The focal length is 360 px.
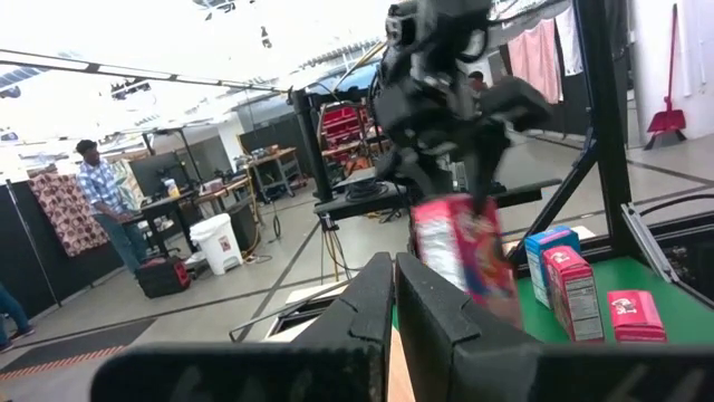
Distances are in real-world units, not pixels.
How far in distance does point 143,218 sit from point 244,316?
189.0 cm

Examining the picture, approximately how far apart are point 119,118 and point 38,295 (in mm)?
2497

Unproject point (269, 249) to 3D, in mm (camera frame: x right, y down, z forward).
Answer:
(-1101, 547, 4385)

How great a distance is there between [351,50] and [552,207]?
4.824m

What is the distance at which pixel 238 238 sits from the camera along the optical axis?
14.250ft

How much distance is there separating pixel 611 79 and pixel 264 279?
10.921ft

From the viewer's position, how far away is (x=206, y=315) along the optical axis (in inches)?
123.02

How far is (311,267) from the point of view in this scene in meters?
3.462

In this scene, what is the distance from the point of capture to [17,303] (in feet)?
13.183

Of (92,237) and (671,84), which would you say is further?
(92,237)

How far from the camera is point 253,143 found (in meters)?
5.609

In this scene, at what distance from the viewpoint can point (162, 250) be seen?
404.8 cm

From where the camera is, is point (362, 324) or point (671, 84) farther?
point (671, 84)

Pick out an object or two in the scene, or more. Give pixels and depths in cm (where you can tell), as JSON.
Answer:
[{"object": "person", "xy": [100, 191]}, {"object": "red box", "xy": [465, 251], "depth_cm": 30.4}]

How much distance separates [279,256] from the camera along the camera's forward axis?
4.068 metres

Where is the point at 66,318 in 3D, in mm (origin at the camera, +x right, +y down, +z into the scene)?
(-3365, 1309, 4093)

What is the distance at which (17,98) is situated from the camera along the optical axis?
4563 mm

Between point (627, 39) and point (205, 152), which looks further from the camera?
point (205, 152)
